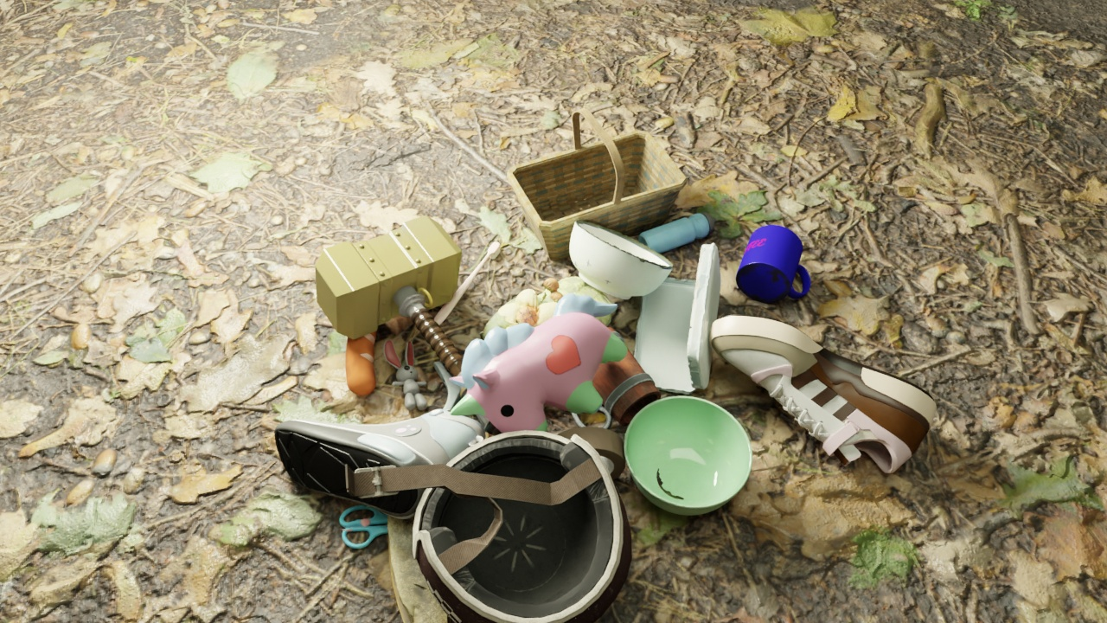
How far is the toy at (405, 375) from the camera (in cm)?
107.9
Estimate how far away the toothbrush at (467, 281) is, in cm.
119.5
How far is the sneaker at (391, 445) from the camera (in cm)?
97.4
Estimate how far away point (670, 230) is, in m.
1.221
